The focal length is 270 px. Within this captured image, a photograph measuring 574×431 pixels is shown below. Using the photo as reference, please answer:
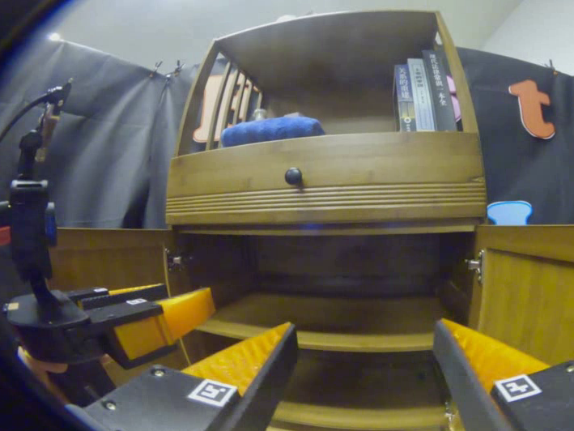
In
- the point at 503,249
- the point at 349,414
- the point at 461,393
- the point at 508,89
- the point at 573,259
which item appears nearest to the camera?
the point at 461,393

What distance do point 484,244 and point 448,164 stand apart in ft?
0.455

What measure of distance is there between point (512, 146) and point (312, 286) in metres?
0.819

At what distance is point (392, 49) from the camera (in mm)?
525

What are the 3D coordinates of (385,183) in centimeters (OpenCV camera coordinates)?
(13.4, -5.1, 33.4)

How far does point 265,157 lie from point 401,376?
71.7 cm

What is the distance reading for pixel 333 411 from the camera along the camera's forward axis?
0.445 metres

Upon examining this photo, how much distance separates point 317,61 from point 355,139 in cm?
47.2

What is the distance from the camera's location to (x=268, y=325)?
47.1 centimetres

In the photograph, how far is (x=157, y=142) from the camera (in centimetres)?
95.3

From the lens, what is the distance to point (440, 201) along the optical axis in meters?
0.301

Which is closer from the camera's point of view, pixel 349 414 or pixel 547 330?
pixel 547 330

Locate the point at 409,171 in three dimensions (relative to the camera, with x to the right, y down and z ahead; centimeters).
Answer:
(16.6, -7.1, 32.4)

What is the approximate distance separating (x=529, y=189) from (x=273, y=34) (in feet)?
3.057

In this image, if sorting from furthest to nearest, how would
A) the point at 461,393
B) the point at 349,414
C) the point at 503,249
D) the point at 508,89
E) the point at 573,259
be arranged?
the point at 508,89 > the point at 349,414 > the point at 503,249 > the point at 573,259 > the point at 461,393

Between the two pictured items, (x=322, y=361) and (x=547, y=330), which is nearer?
(x=547, y=330)

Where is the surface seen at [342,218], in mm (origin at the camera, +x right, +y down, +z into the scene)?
(75, 4, 350)

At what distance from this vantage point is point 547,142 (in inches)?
20.10

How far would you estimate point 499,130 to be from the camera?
1.974ft

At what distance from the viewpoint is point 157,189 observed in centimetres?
92.6

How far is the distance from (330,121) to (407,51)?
1.093ft

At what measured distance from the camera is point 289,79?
0.742 m

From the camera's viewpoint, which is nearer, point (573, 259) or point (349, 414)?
point (573, 259)
